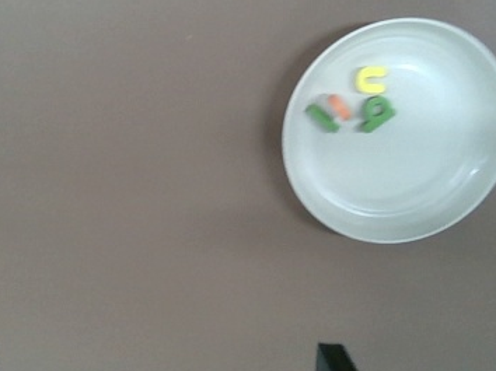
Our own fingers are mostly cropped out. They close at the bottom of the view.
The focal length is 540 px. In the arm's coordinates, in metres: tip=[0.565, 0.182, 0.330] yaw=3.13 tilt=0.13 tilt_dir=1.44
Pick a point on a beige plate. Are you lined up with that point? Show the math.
Beige plate: at (400, 129)
Going straight down, the gripper lands at: (186, 133)
Gap right in the image ≈ 0.190 m
Gap up in the image ≈ 0.002 m
Image right, in the arm's axes = (cos(yaw), sin(yaw)) = (cos(3.13), sin(3.13)) = (-1.000, 0.012)
Image up, in the arm's axes = (-sin(yaw), cos(yaw)) = (-0.012, -1.000)
Move = gap right * image right + gap up * image up = 0.190 * (-1.000, 0.012) + 0.002 * (-0.012, -1.000) = (-0.190, 0.000) m
New position = tip + move = (0.565, 0.182) + (-0.190, 0.000) = (0.375, 0.182) m
Length of the move = sqrt((-0.190)^2 + 0.000^2) = 0.190 m
Lined up (within 0.02 m)? 0.190 >= 0.02, so no
